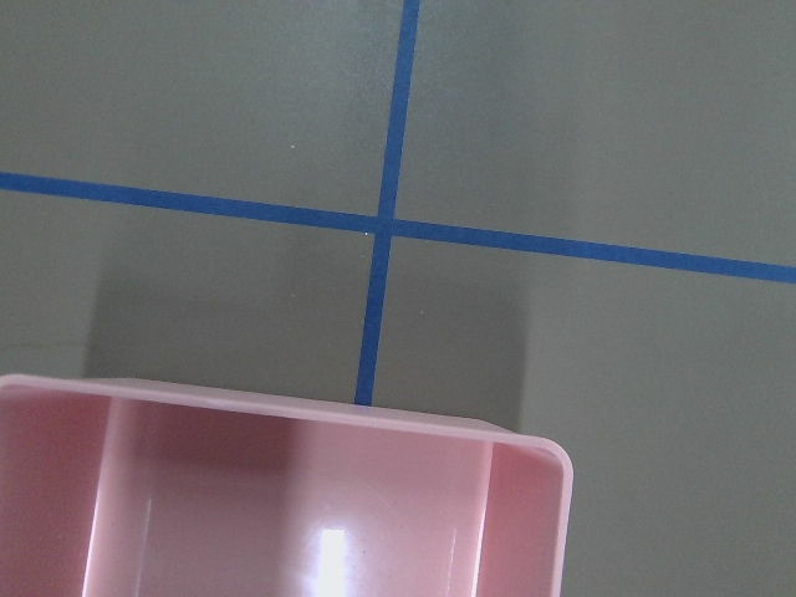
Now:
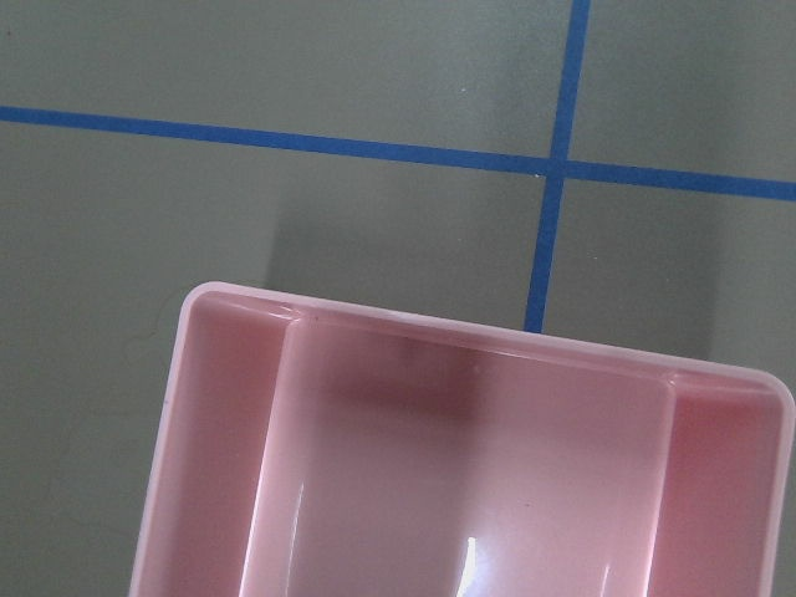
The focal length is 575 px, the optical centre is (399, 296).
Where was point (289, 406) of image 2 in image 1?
[117, 473]
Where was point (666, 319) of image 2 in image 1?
[484, 367]
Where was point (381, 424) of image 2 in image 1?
[217, 485]
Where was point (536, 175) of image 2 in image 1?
[366, 233]
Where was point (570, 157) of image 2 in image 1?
[396, 216]
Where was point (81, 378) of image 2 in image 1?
out of view
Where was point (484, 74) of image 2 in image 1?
[313, 131]
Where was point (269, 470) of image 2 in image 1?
[97, 543]
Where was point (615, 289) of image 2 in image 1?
[439, 341]
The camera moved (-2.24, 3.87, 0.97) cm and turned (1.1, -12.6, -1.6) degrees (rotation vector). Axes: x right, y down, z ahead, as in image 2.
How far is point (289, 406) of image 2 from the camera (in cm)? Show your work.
Same point in image 1: (117, 473)
Lens distortion: small
Without the rotation = (117, 473) rotated by (-1.1, 12.6, 1.6) degrees = (255, 465)
Parallax in y = 465 − 406 = 59 px
Pixels from centre = 465 − 296 = 169 px
Depth = (focal length × move down − pixels from centre × move ahead) / parallax = (575 × 3.87 − 169 × 0.97) / 59 = (2225.25 − 163.93) / 59 = 2061.32 / 59 = 34.9 cm
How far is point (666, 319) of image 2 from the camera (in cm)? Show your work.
Same point in image 1: (484, 367)
Lens distortion: small
Without the rotation = (484, 367) rotated by (-1.1, 12.6, 1.6) degrees = (618, 387)
Parallax in y = 387 − 319 = 68 px
Pixels from centre = 387 − 296 = 91 px
Depth = (focal length × move down − pixels from centre × move ahead) / parallax = (575 × 3.87 − 91 × 0.97) / 68 = (2225.25 − 88.27) / 68 = 2136.98 / 68 = 31.4 cm
